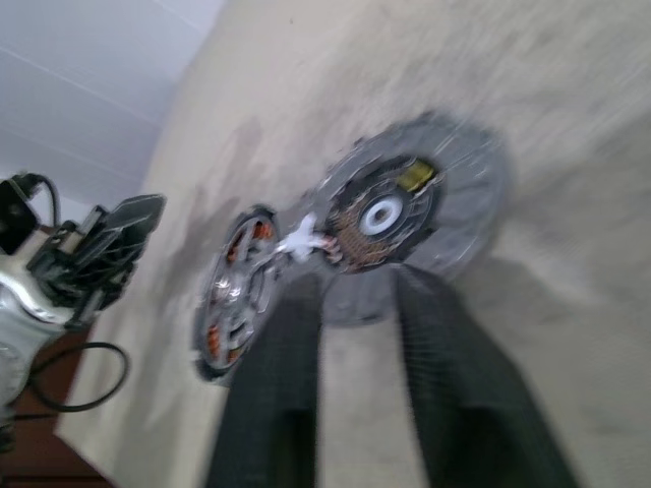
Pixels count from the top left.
What's the distance from my viewpoint to pixel [353, 364]? No need to be exact.
Pixel [353, 364] sits about 14cm away.
How far does pixel [137, 212] sit from pixel [436, 115]? No need to be exact.
About 21cm.
Please tell me the depth of pixel [137, 212] as seen from the camera. No need to be exact.
Estimated at 27cm.
